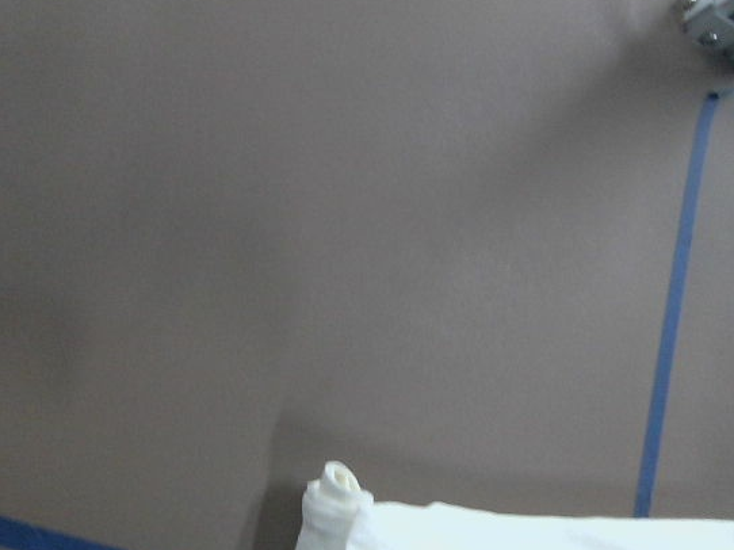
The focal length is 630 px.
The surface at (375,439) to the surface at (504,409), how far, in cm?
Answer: It comes to 6.6 cm.
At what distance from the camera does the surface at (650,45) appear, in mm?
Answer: Its depth is about 387 mm.
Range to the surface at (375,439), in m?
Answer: That's 0.270 m.
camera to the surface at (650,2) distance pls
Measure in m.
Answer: 0.395 m.
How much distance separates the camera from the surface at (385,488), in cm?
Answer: 26.6 cm or so.
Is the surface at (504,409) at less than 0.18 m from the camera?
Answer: No.
